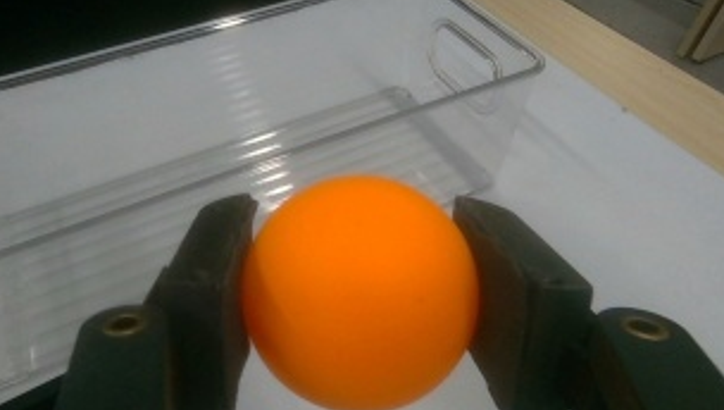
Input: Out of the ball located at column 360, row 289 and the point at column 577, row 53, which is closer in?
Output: The ball located at column 360, row 289.
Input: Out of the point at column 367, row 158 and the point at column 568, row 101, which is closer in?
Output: The point at column 367, row 158.
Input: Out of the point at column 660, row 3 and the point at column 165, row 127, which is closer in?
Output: The point at column 165, row 127.
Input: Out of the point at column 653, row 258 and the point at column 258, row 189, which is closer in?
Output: The point at column 258, row 189.
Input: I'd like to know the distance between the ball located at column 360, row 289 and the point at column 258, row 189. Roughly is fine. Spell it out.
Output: Thirteen centimetres.
